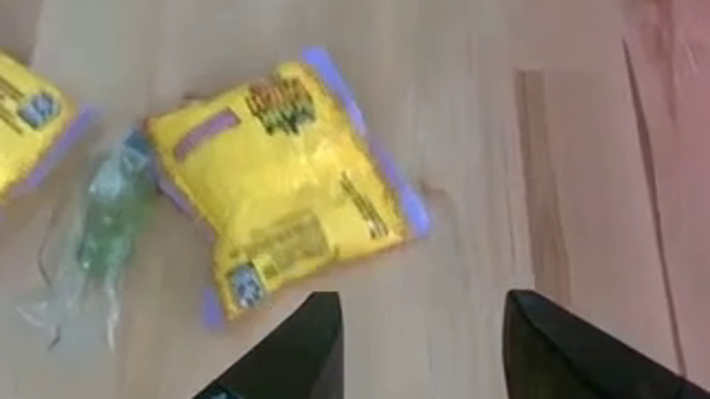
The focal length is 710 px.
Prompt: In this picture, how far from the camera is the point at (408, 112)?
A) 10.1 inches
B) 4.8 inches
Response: A)

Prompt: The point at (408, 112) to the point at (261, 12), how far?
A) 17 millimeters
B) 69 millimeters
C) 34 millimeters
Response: B)

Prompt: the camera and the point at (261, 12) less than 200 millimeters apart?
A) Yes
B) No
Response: B)

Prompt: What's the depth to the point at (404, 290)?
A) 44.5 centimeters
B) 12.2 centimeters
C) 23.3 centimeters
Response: C)

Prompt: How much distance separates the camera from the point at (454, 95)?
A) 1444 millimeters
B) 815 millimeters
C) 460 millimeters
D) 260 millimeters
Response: D)

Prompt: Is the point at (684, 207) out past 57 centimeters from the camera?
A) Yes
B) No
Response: B)

